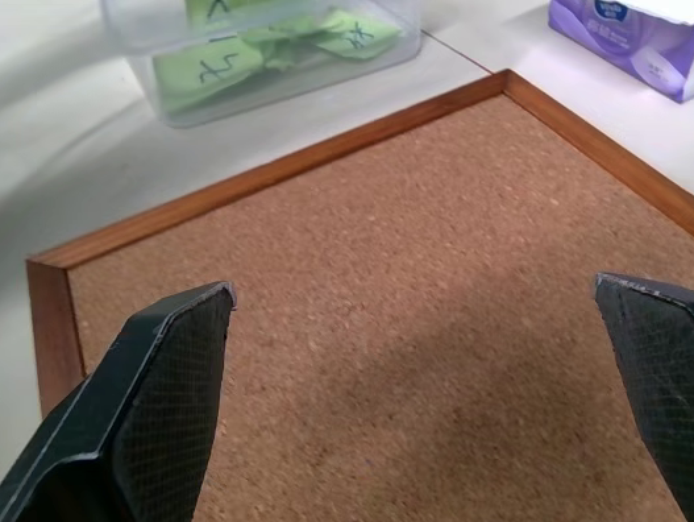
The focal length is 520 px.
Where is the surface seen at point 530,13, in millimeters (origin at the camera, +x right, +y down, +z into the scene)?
(142, -191, 394)

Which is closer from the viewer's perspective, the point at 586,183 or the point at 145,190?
the point at 586,183

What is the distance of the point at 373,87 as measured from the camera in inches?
13.89

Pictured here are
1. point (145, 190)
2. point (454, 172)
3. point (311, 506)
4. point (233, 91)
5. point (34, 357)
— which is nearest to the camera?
point (311, 506)

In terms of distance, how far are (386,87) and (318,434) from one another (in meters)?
0.245

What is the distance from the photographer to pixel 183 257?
0.257 m

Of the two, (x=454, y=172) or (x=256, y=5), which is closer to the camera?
(x=454, y=172)

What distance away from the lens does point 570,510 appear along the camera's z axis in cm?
16.1

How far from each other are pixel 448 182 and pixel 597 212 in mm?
74

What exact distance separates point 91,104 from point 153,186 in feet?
0.408

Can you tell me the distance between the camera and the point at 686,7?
259mm

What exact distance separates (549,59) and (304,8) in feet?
0.555

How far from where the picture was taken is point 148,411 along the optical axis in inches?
2.54

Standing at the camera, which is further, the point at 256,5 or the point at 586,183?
the point at 256,5

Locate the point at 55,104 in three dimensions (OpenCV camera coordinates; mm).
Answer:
(-216, -116, 391)

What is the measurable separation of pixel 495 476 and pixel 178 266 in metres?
0.170

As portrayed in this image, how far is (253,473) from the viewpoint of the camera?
0.183 meters

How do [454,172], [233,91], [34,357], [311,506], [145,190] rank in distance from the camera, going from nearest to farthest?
[311,506] < [34,357] < [454,172] < [145,190] < [233,91]

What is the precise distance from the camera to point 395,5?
366 millimetres

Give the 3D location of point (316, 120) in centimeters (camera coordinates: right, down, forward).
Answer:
(-1.9, -9.1, 33.6)

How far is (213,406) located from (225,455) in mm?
112

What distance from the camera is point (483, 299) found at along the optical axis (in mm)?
219

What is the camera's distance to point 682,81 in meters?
0.296
